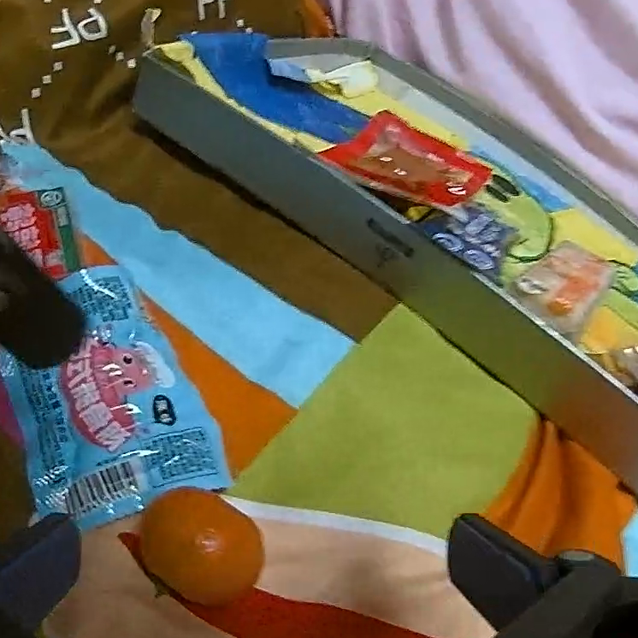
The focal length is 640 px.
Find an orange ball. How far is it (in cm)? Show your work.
Location: (200, 548)
Opposite edges: (148, 507), (252, 587)
Size in the image = sqrt((252 - 148)^2 + (587 - 507)^2) = 131 px
Actual size ≈ 3.7 cm
Distance = focal length * actual size / size in the image = 640 * 3.7 / 131 = 18.1 cm
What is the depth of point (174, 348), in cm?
22.9
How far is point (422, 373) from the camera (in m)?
0.25
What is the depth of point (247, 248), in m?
0.28
